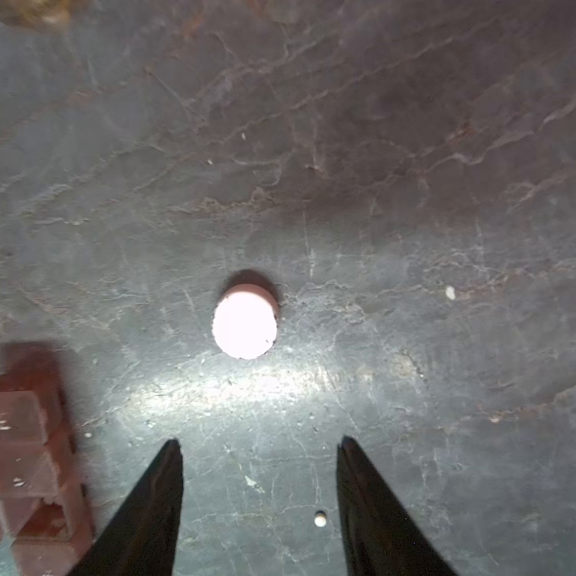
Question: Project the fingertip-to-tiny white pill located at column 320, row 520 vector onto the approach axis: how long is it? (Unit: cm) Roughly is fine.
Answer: 5 centimeters.

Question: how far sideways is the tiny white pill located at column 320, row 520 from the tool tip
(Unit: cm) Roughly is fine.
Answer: 4 centimeters to the right.

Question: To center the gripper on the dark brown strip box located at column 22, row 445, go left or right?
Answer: Left.

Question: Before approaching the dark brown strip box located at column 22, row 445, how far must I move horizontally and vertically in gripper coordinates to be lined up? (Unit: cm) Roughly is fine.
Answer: 12 centimeters to the left, 7 centimeters down.

